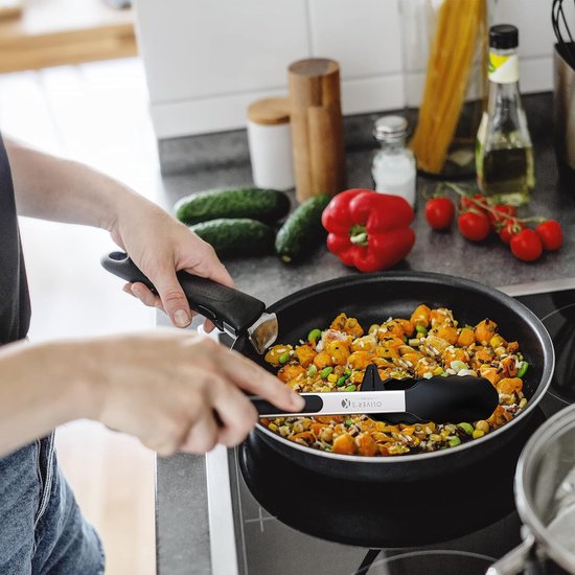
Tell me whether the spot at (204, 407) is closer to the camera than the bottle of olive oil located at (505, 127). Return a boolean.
True

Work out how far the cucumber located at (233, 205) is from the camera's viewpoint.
Roughly 164.4cm.

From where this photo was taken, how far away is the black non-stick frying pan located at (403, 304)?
Roughly 143.5cm.

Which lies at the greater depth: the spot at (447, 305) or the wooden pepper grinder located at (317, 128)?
The wooden pepper grinder located at (317, 128).

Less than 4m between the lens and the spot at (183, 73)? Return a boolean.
True

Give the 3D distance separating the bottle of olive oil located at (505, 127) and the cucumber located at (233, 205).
Roughly 33.5cm.

